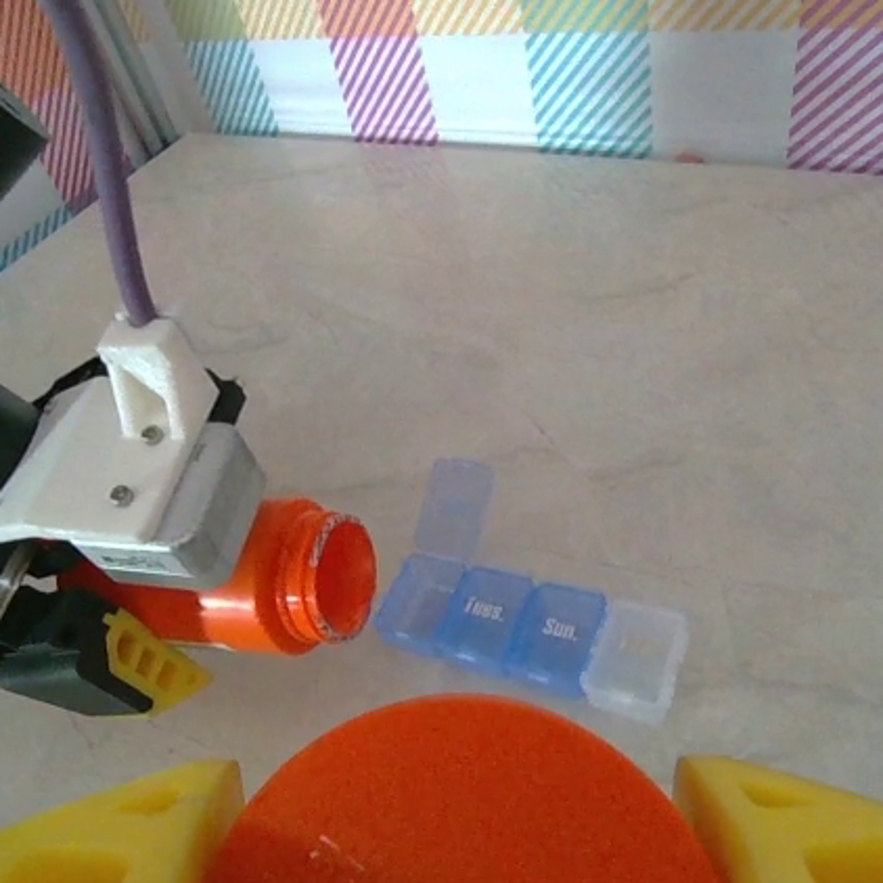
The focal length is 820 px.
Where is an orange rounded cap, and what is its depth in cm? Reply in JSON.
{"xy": [457, 844], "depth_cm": 7.2}
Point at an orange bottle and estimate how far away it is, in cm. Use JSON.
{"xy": [298, 593], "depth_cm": 24.7}
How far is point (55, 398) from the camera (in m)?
0.26
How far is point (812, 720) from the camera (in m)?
0.28
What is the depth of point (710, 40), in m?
0.48
